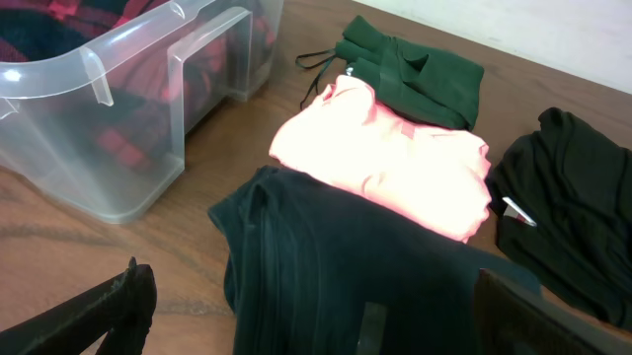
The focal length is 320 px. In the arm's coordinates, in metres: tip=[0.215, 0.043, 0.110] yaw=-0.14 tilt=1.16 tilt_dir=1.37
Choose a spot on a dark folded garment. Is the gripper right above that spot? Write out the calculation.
Dark folded garment: pixel (326, 266)
Spot straight below the gripper: below the picture
Gap right in the picture ~ 0.017 m
Gap up in the picture ~ 0.043 m
Picture right, in the arm's axes = (cos(yaw), sin(yaw)) = (cos(-0.14), sin(-0.14)) = (0.990, -0.140)
Picture up, in the arm's axes = (-sin(yaw), cos(yaw)) = (0.140, 0.990)
Move = gap right * picture right + gap up * picture up = 0.017 * (0.990, -0.140) + 0.043 * (0.140, 0.990) = (0.023, 0.040) m
Goal = tip + move = (0.215, 0.043) + (0.023, 0.040) = (0.238, 0.083) m
Length of the move = sqrt(0.023**2 + 0.040**2) = 0.046 m
Lined up (within 0.02 m)? 0.046 >= 0.02, so no
